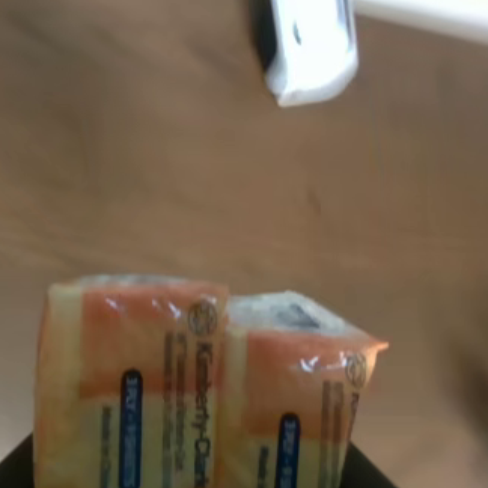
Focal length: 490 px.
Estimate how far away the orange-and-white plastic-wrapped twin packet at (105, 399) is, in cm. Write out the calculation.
True size: about 2.6 cm
Edge pixels: (36, 395), (215, 407)
Size in pixels = sqrt((215 - 36)^2 + (407 - 395)^2) = 179 px
Distance from the camera = focal length * true size / size in pixels = 490 * 2.6 / 179 = 7.1 cm
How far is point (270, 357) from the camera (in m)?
0.07
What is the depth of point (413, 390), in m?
0.54
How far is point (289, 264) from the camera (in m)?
0.53
